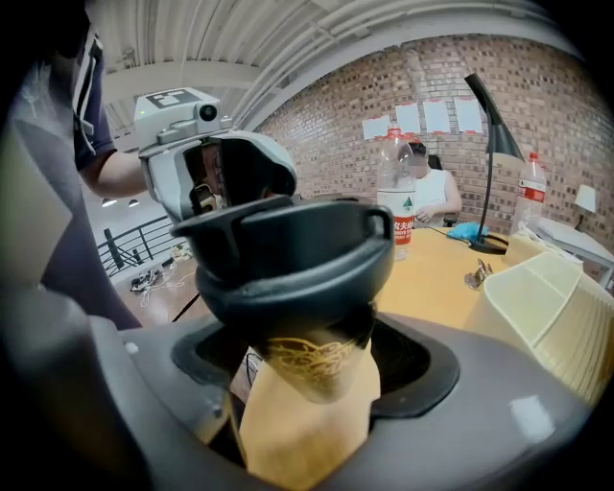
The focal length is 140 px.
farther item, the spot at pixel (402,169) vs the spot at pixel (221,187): the spot at pixel (402,169)
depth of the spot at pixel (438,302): 19 cm
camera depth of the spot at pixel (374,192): 150 cm
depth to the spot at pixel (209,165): 12 cm
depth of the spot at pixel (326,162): 179 cm
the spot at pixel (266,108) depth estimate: 214 cm
